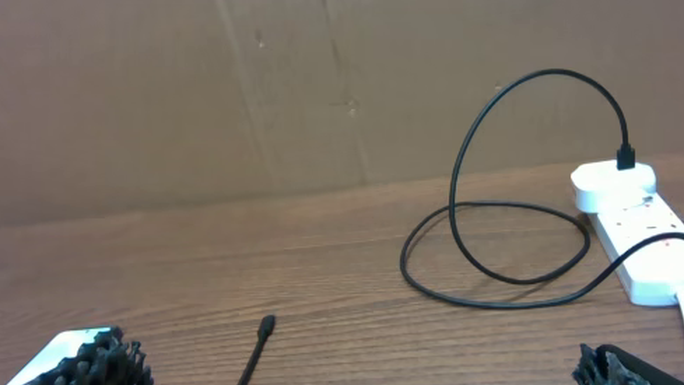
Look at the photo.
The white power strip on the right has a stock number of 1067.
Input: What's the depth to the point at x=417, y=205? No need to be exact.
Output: Roughly 56 cm
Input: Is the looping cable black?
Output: Yes, the looping cable is black.
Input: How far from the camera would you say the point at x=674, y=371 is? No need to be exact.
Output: Roughly 27 cm
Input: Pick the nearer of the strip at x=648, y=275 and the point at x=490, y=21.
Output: The strip at x=648, y=275
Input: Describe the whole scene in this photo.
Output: A brown wood-grain surface stands in front of a plain, brownish upright backdrop. On the right, a black cable loops from a white adapter on a white power strip, and a thin dark stick-like object lies near the bottom. Dark, bristly-looking parts show at the lower edge on both sides.
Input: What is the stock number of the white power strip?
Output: Stock number 1067.
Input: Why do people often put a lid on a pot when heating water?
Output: A lid traps heat so the water boils faster.
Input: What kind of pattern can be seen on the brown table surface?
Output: The table surface has a streaky wood-grain pattern.
